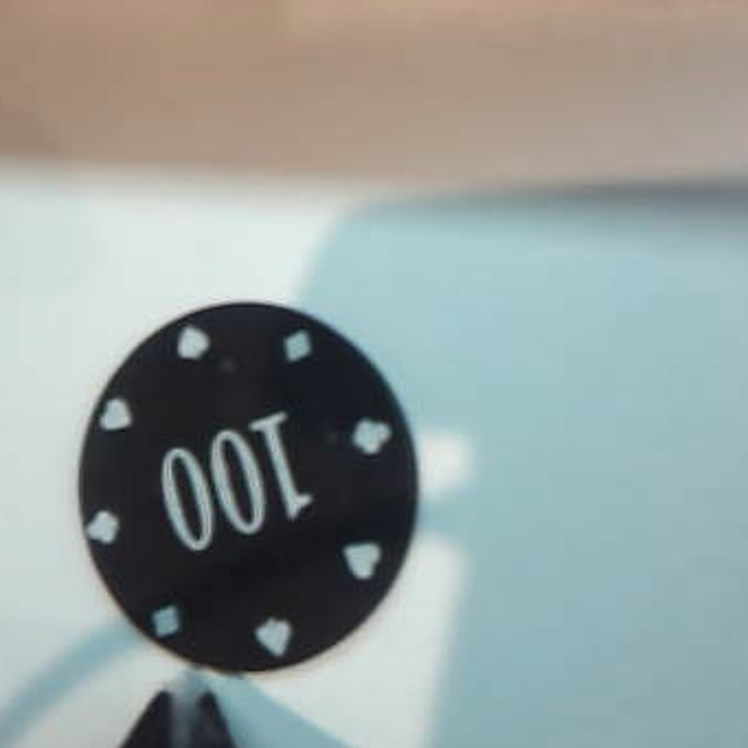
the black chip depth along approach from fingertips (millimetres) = 23
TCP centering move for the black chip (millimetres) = right by 5, then up by 10
